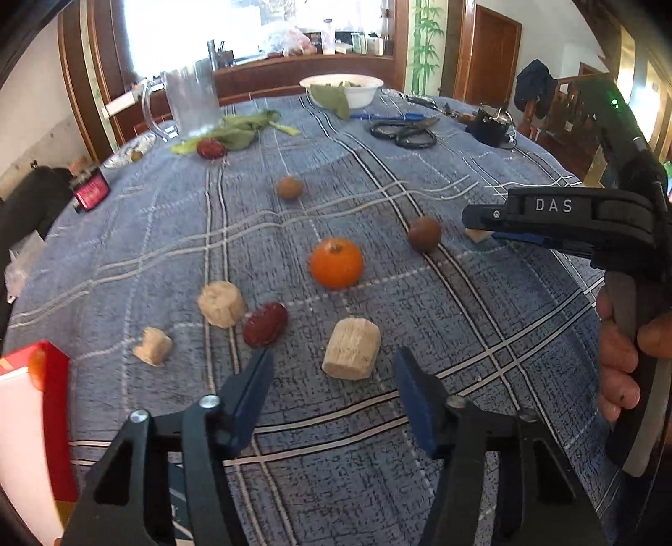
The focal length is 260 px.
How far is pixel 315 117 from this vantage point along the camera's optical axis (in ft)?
1.16

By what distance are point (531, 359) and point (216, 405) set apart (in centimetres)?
17.1

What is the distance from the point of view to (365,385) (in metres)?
0.12

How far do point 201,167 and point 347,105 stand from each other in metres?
0.24

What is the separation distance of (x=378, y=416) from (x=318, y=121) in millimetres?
390

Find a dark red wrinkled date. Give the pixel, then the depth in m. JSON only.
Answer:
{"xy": [265, 324], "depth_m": 0.132}

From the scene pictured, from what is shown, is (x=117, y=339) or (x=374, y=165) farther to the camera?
(x=374, y=165)

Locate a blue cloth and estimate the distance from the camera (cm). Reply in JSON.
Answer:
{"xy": [420, 318], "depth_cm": 14.6}

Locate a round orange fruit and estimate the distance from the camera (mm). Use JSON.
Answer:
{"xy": [336, 263], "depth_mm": 145}

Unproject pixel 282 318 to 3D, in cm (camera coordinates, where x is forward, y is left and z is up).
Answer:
(13.7, 2.7, -1.8)

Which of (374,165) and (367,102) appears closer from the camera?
(374,165)

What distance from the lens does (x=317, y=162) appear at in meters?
0.25

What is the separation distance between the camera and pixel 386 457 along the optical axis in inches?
3.96

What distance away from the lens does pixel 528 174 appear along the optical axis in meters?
0.27

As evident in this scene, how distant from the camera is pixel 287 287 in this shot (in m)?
0.16

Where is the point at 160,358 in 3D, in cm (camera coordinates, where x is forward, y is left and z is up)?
(12.4, 10.3, -4.4)

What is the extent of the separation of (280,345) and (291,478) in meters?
0.07

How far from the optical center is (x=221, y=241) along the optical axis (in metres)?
0.19

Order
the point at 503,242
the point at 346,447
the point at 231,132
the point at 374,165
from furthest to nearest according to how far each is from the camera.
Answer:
the point at 231,132, the point at 374,165, the point at 503,242, the point at 346,447

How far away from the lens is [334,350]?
116 millimetres
